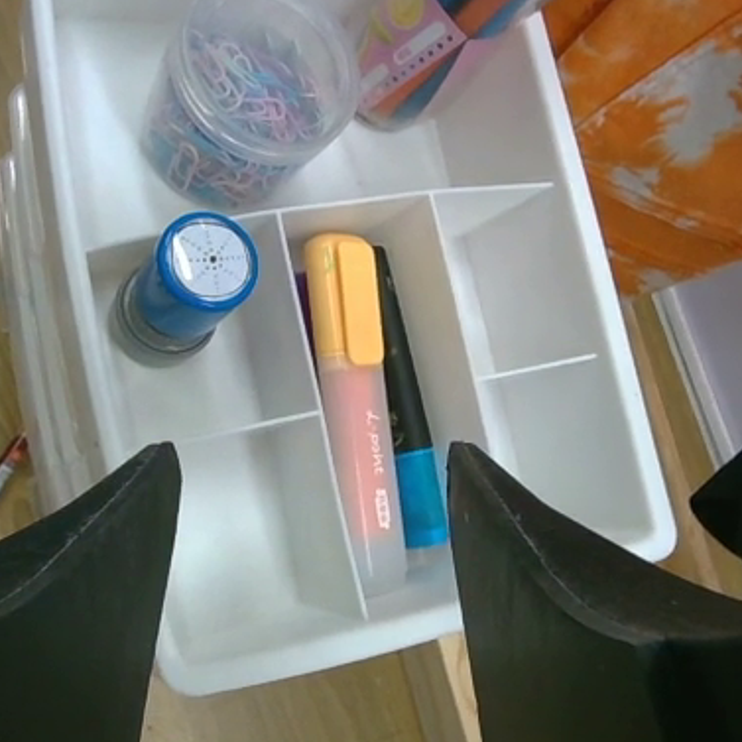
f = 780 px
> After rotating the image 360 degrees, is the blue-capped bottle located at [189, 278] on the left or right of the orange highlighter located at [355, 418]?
left
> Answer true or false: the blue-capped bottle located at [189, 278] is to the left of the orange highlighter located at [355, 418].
true
